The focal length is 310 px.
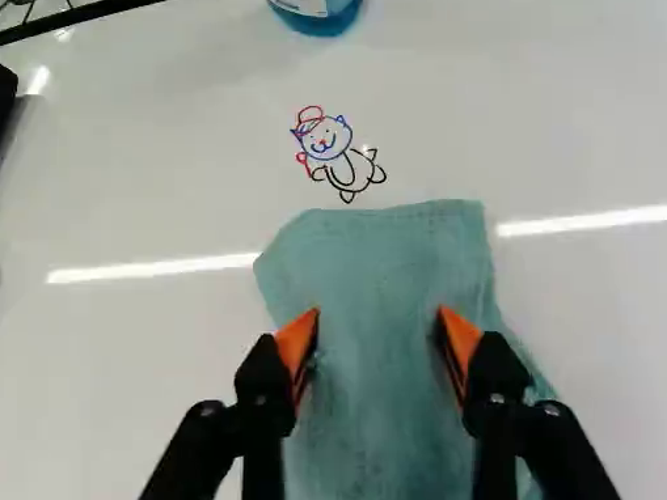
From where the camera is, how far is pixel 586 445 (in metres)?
0.090

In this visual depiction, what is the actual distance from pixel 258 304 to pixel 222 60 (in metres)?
0.277

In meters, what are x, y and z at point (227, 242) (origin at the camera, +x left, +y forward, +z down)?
(0.084, 0.265, -0.005)

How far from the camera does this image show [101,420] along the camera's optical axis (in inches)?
9.08

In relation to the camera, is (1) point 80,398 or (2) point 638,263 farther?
(1) point 80,398

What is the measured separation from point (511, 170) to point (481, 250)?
8.2 cm

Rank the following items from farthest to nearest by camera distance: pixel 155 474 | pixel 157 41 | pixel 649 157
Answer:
1. pixel 157 41
2. pixel 649 157
3. pixel 155 474

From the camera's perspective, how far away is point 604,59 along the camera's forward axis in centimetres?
25.2

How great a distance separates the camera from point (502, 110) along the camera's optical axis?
255mm

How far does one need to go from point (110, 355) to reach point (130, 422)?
53mm

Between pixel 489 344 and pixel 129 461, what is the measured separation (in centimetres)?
24.1

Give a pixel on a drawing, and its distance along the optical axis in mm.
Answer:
(336, 157), 275 mm

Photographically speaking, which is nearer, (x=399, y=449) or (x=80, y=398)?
(x=399, y=449)

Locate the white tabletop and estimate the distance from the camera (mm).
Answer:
(638,356), 164 mm

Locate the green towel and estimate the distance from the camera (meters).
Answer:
(378, 394), 0.171 meters

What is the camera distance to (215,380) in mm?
222

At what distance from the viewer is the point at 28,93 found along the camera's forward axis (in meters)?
0.410

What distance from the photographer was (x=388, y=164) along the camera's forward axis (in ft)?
0.853

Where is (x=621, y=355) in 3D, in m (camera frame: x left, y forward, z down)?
(-0.177, 0.167, 0.065)

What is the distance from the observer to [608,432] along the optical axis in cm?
15.4
